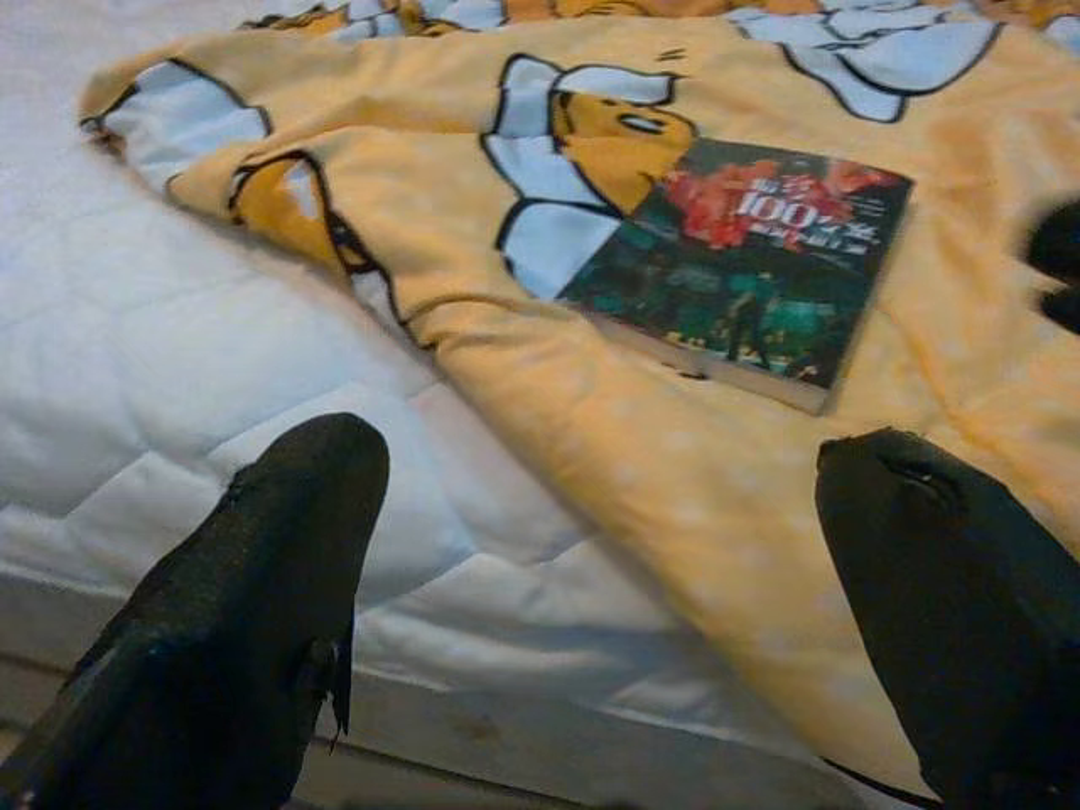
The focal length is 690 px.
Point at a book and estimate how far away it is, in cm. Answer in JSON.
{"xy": [739, 274], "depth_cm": 35.6}
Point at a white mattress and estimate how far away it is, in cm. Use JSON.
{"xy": [166, 341], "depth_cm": 37.1}
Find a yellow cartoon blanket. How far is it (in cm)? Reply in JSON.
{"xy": [432, 152], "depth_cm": 38.5}
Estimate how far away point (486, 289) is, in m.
0.326
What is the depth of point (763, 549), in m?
0.248
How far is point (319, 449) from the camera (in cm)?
8.5
